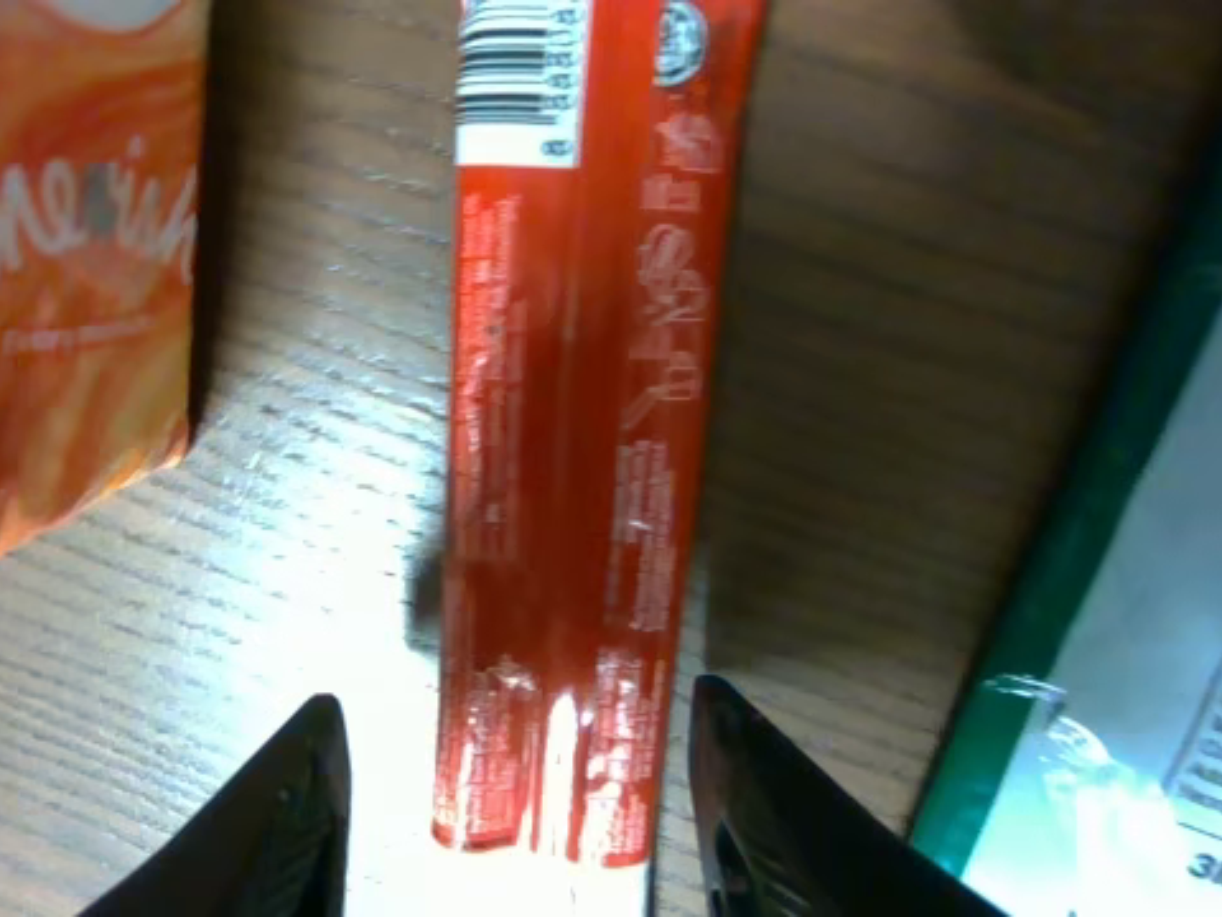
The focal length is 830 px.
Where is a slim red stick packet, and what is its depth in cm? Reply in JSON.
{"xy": [604, 80], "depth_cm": 7.9}
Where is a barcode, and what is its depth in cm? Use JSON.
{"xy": [520, 87], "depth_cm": 8.0}
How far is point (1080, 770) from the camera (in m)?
0.09
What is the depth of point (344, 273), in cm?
10.1
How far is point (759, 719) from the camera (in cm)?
8.1
